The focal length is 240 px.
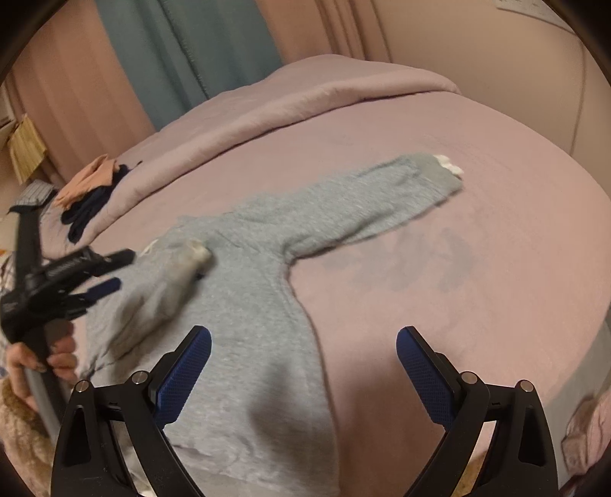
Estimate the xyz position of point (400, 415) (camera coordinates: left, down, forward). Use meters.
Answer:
(-0.070, 0.111, 0.137)

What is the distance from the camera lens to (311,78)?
657 millimetres

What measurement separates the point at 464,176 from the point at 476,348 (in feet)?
0.783

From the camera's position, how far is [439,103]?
433 mm

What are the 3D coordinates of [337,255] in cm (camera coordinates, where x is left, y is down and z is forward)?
(-3.4, -0.9, 24.5)

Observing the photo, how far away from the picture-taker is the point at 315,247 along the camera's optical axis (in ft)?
0.791

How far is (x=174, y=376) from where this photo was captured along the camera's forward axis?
0.232ft

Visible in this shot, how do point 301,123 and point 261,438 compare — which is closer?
point 261,438

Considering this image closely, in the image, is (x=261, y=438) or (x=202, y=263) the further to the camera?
(x=202, y=263)

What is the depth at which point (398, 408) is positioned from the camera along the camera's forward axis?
141mm

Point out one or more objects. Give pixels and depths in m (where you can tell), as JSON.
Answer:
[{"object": "pink bed", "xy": [439, 306], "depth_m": 0.178}, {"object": "blue curtain", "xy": [191, 50]}, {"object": "grey sweatshirt", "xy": [244, 306], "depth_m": 0.235}]

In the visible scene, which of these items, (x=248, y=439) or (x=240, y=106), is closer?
(x=248, y=439)

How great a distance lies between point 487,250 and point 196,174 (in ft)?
2.013

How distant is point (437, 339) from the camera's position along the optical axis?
0.162m

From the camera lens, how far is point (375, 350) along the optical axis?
175mm

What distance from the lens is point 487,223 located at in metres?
0.207

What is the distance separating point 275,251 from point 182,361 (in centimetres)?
17.3

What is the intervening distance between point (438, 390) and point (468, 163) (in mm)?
351
